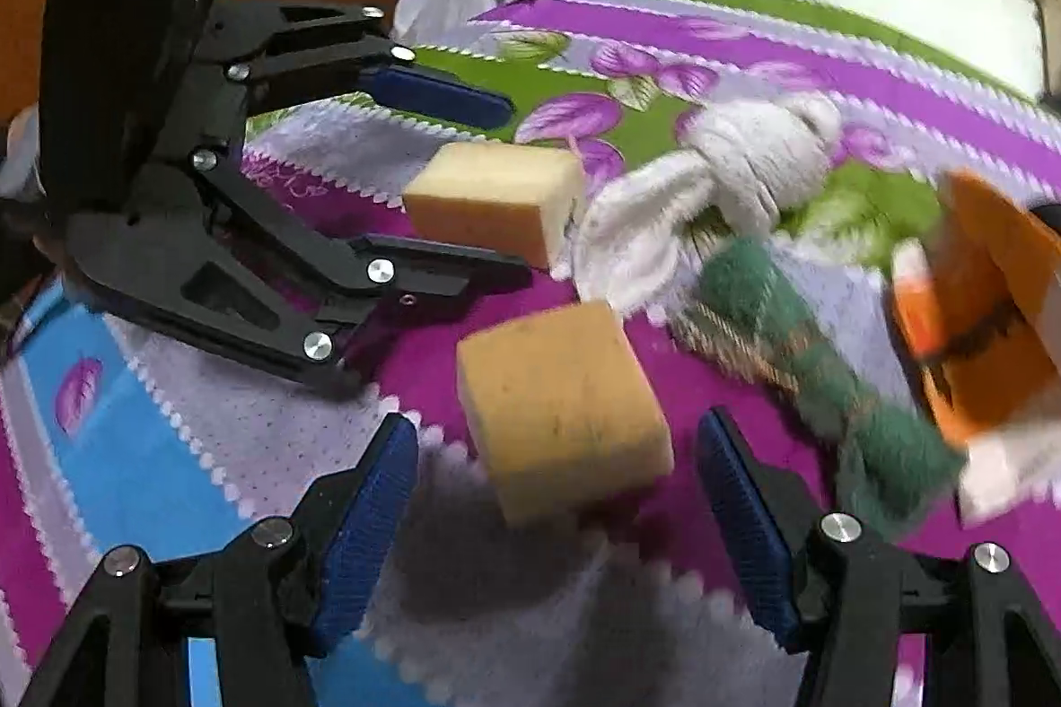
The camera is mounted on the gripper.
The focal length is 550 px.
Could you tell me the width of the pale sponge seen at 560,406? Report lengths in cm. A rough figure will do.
4 cm
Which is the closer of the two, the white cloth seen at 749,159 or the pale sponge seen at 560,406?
The pale sponge
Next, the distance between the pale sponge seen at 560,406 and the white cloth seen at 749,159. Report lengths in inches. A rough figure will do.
4 in
